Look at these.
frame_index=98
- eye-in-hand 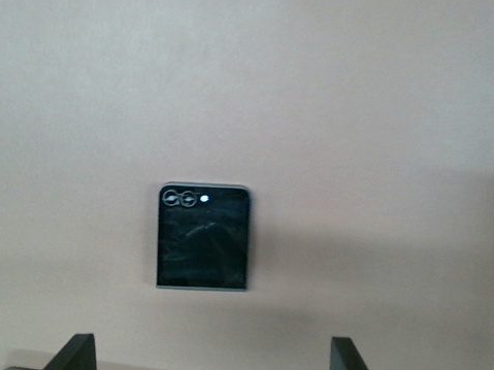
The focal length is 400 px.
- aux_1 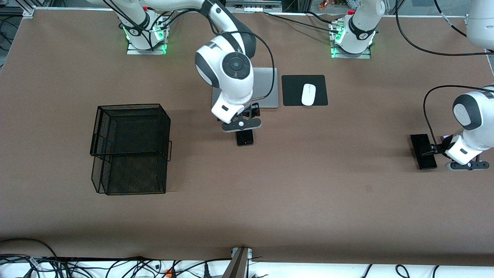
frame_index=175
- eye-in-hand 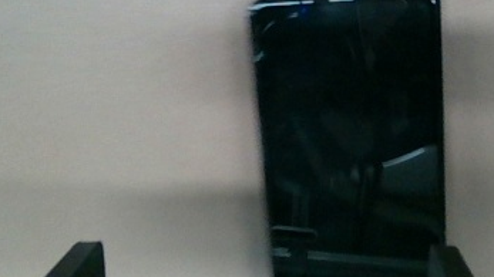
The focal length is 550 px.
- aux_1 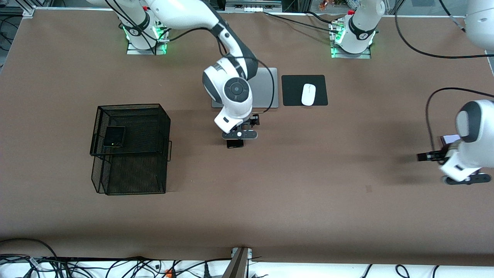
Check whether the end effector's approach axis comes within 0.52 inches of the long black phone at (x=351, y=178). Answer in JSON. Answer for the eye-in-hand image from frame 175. {"value": false}
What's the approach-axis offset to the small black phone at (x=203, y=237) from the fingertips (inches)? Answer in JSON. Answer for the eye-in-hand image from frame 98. {"value_in": 6.1}
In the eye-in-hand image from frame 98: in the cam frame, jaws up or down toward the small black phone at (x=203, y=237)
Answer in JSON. {"value": "up"}
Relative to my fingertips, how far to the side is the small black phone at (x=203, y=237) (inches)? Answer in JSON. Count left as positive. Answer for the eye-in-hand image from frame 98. {"left_in": 0.7}
